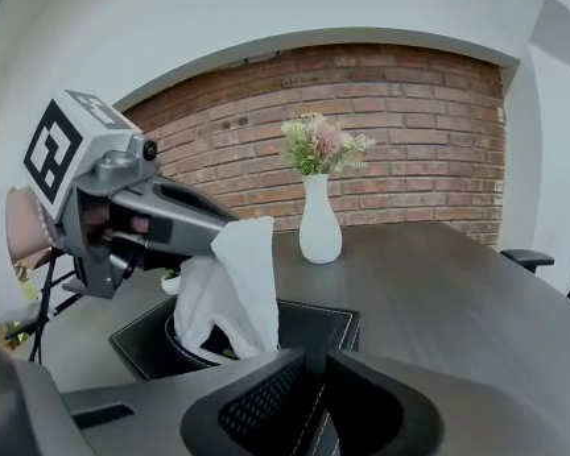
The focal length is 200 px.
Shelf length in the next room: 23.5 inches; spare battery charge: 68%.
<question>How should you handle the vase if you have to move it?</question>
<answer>Grip it gently around the body and keep it upright so it doesn't tip over.</answer>
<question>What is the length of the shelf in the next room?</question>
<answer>23.5 inches</answer>
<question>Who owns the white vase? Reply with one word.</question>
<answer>Unknown</answer>
<question>please estimate depth for the point at (313,322)
A rough figure will do. Write numbers in words.</question>
<answer>fourteen centimetres</answer>
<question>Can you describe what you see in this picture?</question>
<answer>A gripper with a black-and-white marker cube holds a white cloth over a black item on a dark table, with a white vase of flowers and a brick wall behind.</answer>
